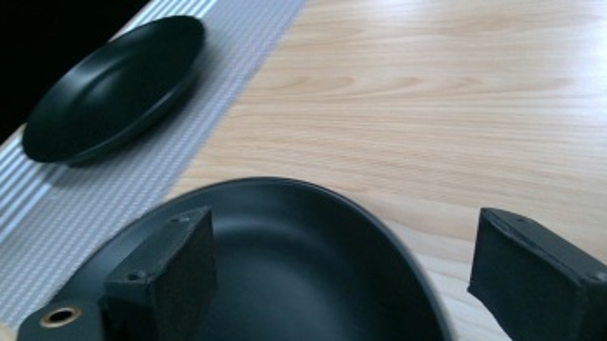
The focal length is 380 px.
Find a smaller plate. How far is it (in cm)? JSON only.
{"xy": [115, 85], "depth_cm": 40.9}
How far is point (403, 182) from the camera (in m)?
0.210
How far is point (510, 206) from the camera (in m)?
0.180
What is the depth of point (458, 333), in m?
0.157
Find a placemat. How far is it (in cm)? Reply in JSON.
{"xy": [118, 189], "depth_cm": 30.4}
